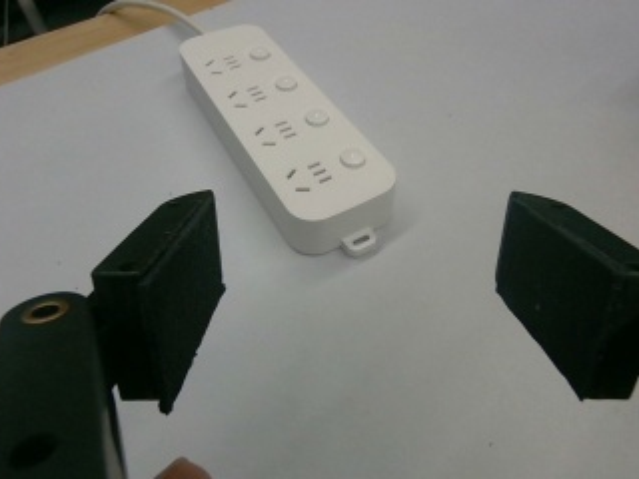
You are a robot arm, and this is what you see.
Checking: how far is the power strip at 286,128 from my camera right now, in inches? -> 10.6 in
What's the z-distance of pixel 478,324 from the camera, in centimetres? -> 22.4 cm
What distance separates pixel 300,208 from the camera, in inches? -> 9.1 in
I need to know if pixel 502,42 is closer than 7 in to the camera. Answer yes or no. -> No
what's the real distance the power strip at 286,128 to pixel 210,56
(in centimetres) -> 9.8 cm
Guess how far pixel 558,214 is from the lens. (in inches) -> 3.6 in
